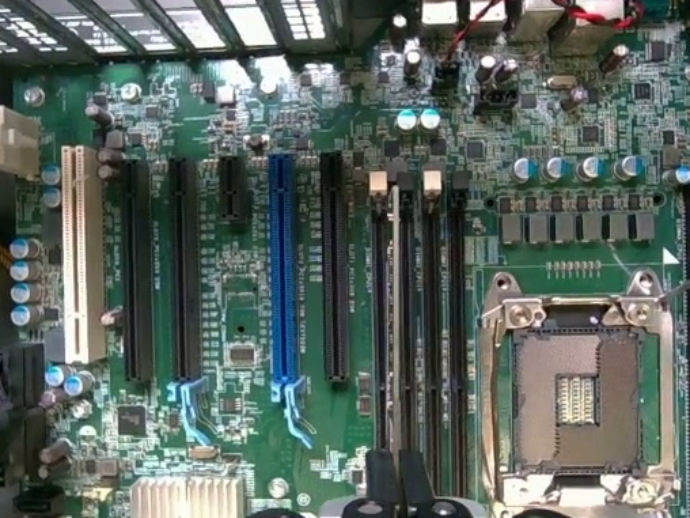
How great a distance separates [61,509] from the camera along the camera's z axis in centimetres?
22.4

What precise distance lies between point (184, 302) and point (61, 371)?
58mm

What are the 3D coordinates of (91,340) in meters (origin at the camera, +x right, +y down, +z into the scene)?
(-0.101, 0.032, 0.213)

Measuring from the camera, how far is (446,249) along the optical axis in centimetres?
21.5

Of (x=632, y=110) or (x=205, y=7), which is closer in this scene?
(x=205, y=7)

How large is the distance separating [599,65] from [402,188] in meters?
0.097

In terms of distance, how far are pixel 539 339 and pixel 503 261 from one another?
1.34 inches

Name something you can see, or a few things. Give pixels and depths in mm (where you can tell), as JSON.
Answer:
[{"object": "open CPU socket", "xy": [577, 399], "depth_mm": 211}, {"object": "ram", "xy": [395, 302]}]

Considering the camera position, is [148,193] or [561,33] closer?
[561,33]

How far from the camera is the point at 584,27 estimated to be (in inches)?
7.37

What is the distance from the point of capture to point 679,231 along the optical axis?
0.210 meters

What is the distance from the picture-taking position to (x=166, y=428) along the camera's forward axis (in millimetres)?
223

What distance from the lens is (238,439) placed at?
0.724 feet

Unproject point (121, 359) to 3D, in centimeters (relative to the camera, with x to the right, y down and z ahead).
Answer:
(-9.4, 4.2, 22.5)

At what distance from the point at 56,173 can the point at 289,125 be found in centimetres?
9.7

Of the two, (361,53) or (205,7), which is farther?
(361,53)

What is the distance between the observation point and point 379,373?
0.216 m

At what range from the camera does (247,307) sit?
0.726 ft
